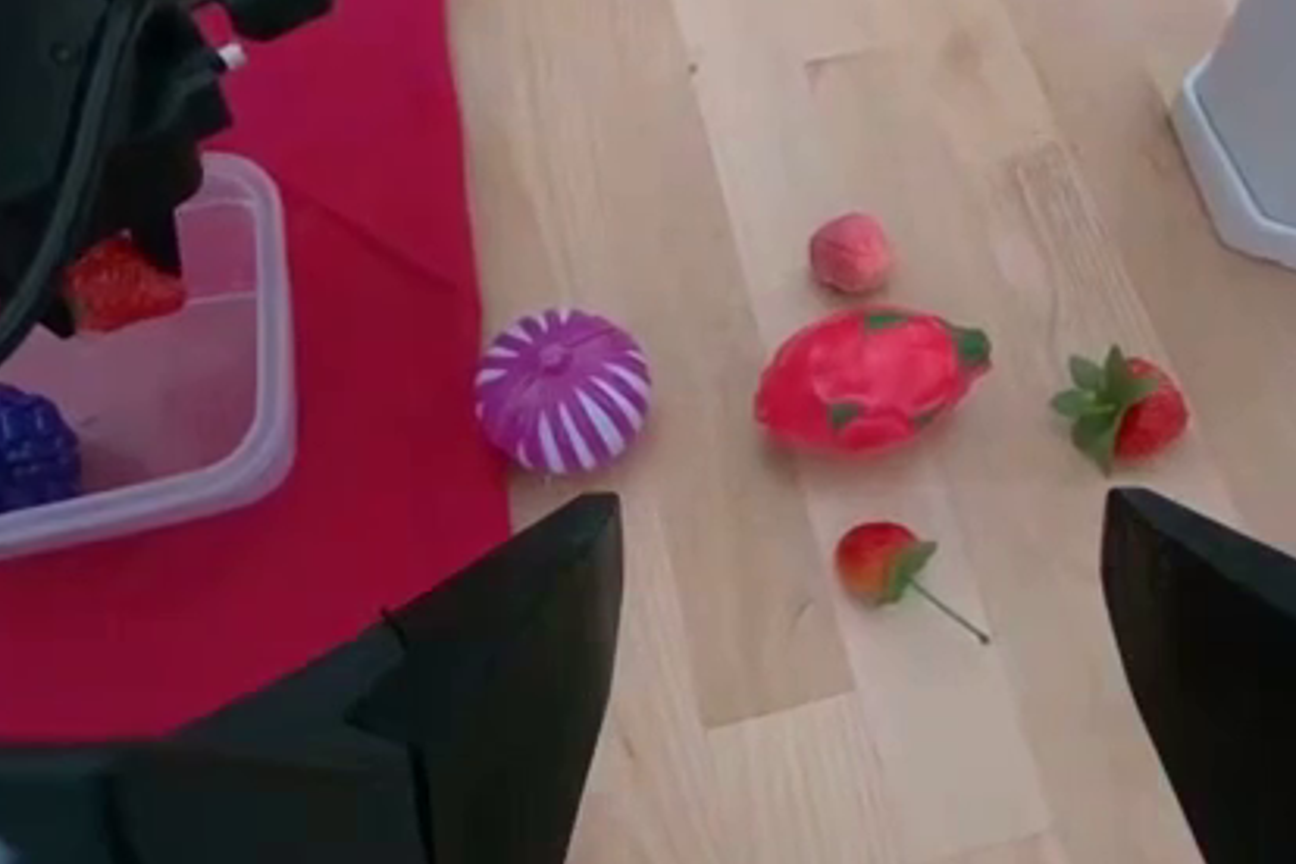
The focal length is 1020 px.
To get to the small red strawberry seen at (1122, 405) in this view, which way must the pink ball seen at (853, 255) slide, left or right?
right

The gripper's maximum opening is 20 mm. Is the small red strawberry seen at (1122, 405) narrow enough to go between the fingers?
Nope

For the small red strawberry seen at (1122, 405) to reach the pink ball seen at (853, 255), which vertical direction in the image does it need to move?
up

